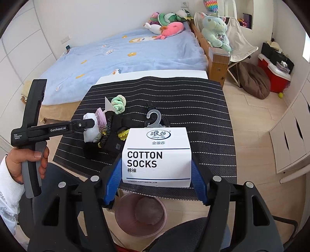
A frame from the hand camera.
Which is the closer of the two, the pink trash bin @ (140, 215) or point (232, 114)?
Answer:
The pink trash bin @ (140, 215) is nearer.
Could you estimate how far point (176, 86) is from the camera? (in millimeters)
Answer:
Around 294 mm.
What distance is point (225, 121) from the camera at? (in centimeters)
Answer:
Approximately 22.1 cm.
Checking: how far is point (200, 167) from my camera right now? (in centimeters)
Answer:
Maybe 8.9 cm.
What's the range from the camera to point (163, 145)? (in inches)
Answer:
Its depth is about 4.4 in.
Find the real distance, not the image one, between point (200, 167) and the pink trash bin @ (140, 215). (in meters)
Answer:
About 0.598 m, straight-line.
